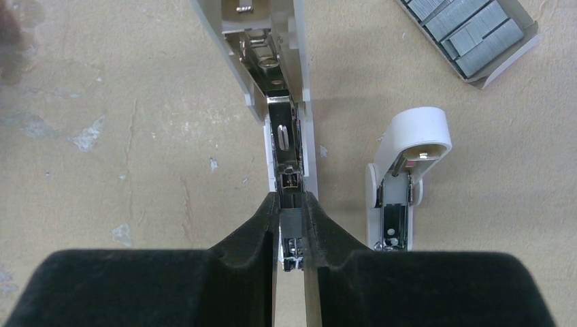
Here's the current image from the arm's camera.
- closer to camera (the staples at (291, 223) vs the point at (468, 144)): staples at (291, 223)
- the point at (17, 204) depth (cm): 20.7
- the staples at (291, 223) to the point at (372, 180) straight line (cm): 5.1
- the point at (372, 180) depth (from camera) (cm): 16.3
- the point at (178, 215) to the point at (342, 126) dist (cm): 12.4
- which farther the point at (178, 215) vs the point at (380, 188): point at (178, 215)
- the point at (127, 184) z distance from camera (cm): 19.9
- the point at (342, 126) distance from viewpoint (cm): 18.2
